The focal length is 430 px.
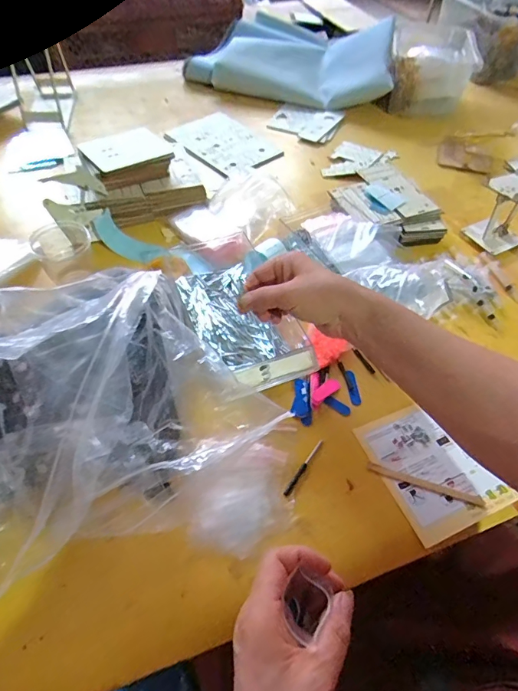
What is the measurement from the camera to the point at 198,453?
368 mm

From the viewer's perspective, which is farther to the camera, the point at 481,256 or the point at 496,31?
the point at 496,31

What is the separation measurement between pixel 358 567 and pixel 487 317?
1.294 ft

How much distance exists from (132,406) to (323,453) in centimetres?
21.4

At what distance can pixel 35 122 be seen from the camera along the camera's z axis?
2.925 ft

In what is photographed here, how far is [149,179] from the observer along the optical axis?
0.70 metres

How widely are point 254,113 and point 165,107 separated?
20.6 cm

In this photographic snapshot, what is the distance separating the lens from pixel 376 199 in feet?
2.33

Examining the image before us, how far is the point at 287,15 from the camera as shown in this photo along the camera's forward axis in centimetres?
202.3

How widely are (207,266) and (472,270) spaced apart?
0.41m

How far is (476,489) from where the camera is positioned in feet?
1.50

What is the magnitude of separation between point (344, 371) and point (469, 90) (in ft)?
2.96

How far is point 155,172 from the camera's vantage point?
70.1 centimetres

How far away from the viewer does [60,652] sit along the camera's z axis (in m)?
0.37

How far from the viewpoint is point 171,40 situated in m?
1.55

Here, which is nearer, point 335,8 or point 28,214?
point 28,214

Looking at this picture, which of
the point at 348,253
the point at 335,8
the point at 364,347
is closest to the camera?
the point at 364,347

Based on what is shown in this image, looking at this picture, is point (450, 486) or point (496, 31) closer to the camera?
point (450, 486)

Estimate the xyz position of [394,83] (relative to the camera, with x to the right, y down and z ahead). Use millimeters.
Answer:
(298, -578, 946)

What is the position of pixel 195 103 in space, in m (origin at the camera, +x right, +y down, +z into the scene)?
(-0.147, -0.562, 0.999)

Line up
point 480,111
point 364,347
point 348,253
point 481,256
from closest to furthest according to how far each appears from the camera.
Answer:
point 364,347 → point 348,253 → point 481,256 → point 480,111

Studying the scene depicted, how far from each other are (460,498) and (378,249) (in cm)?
34.7

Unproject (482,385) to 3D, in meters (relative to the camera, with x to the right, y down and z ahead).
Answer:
(0.179, 0.032, 0.344)
